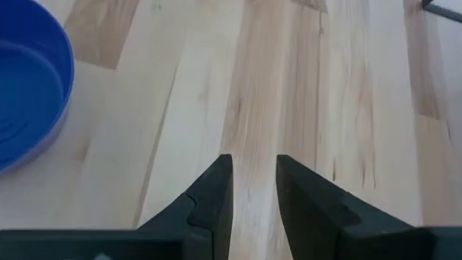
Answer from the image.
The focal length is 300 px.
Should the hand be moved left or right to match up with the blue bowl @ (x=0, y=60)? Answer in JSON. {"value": "left"}
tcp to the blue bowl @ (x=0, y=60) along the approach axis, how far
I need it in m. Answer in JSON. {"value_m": 0.102}
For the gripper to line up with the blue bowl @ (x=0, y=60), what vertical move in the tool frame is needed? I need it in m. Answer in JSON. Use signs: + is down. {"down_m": -0.018}
